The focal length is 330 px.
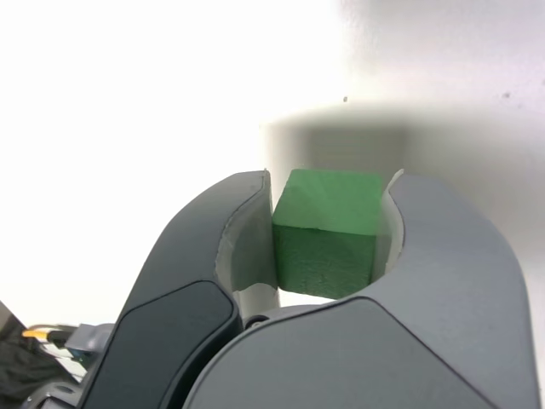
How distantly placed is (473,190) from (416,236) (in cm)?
13.2

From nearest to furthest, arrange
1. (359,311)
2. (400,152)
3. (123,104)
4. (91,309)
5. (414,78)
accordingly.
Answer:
1. (359,311)
2. (414,78)
3. (400,152)
4. (123,104)
5. (91,309)

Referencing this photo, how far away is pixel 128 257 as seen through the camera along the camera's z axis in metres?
0.291

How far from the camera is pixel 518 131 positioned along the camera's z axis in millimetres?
157

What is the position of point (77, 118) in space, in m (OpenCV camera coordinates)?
(-0.123, -0.055, 0.211)

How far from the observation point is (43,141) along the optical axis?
228mm

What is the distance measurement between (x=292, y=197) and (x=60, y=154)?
0.629 feet

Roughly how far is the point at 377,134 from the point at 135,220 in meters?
0.188

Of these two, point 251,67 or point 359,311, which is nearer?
point 359,311

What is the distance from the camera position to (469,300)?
0.060 meters

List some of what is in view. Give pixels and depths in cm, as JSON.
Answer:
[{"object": "green cube", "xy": [329, 234], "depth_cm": 11.4}]

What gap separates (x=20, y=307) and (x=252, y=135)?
0.399m

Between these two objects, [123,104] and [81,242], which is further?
[81,242]

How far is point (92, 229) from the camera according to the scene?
27.8cm

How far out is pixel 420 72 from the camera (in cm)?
15.1

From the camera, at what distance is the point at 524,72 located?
142 mm

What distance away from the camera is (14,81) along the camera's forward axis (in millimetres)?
204

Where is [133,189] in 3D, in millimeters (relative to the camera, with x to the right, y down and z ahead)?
(-98, -11, 238)
